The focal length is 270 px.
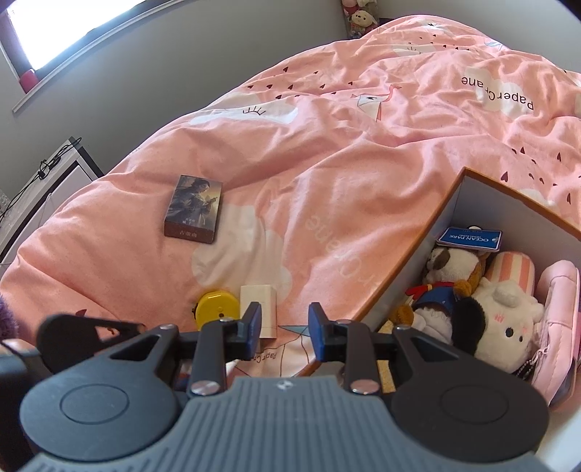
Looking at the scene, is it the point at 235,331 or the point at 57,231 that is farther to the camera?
the point at 57,231

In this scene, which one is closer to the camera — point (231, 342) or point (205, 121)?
point (231, 342)

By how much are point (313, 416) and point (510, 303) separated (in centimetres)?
20.4

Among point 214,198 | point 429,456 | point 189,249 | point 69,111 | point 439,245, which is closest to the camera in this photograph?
point 429,456

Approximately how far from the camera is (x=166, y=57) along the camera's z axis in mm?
1061

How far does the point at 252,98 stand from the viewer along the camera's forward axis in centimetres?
49.0

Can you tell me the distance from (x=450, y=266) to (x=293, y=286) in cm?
15.8

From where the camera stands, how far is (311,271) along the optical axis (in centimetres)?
28.7

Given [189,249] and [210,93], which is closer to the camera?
[189,249]

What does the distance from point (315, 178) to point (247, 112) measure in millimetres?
231

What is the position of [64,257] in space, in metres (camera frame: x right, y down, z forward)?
(-0.254, 0.015, 0.237)

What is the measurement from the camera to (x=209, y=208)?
1.019ft

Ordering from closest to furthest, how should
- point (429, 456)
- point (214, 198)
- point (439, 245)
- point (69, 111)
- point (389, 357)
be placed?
point (429, 456) < point (389, 357) < point (439, 245) < point (214, 198) < point (69, 111)

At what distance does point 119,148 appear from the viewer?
3.848 ft

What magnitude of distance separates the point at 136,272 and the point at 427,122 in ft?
1.496

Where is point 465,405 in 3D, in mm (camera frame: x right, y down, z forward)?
(41, 36, 44)

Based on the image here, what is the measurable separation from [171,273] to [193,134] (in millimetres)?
215

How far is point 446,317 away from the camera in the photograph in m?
0.187

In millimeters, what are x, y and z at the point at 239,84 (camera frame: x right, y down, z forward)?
(-282, -975, 1433)

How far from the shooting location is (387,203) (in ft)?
0.932

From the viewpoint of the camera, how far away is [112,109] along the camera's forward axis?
103.6 centimetres

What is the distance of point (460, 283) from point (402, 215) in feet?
0.389

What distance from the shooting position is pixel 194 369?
0.064 m
